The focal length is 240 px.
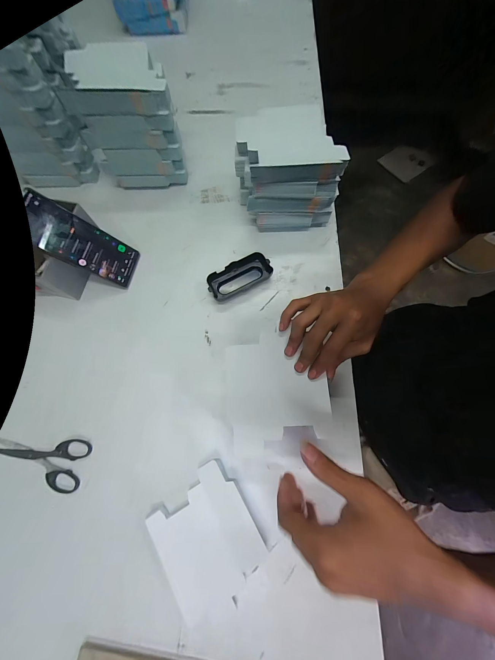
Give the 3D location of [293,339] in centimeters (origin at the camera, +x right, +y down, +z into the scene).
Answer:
(5.7, 1.2, 29.5)

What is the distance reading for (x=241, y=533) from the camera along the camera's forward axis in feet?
1.025

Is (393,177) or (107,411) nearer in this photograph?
(107,411)

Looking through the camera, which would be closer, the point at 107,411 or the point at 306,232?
the point at 107,411

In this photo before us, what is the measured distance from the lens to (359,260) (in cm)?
119.5

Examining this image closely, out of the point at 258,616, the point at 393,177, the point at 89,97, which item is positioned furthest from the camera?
the point at 393,177

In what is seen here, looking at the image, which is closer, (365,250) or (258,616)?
(258,616)

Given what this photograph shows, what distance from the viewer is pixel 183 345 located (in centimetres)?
39.9

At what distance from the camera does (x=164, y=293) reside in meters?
0.430

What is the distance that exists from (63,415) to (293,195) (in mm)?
495

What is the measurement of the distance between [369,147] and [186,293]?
1.310 metres

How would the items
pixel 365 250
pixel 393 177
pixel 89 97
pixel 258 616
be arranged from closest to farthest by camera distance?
pixel 258 616
pixel 89 97
pixel 365 250
pixel 393 177

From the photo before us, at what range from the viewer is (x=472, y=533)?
415 millimetres

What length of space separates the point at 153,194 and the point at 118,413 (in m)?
0.426

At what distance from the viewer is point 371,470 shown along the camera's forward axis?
0.418 metres

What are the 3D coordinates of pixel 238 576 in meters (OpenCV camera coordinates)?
(-0.011, 0.311, 0.303)

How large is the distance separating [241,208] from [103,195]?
0.283 m

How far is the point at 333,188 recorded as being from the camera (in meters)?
0.375

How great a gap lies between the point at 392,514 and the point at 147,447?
1.021ft

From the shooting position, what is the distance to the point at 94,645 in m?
0.289

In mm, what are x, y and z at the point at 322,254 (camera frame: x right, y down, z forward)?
(138, -137, 440)

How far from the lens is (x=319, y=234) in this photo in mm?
456

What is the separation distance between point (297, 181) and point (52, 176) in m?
0.482
